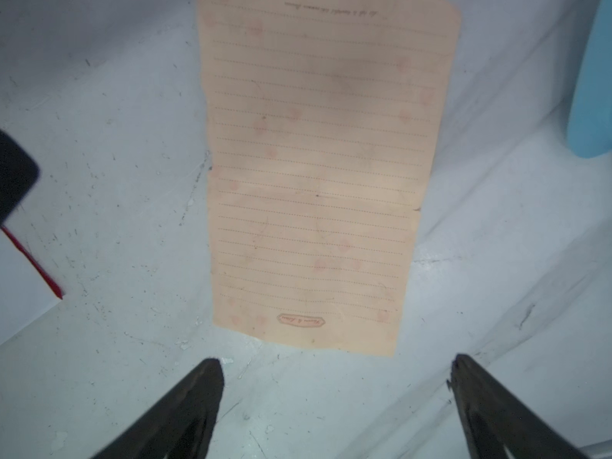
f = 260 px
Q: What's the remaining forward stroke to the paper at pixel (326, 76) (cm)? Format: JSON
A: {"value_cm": 10.8}
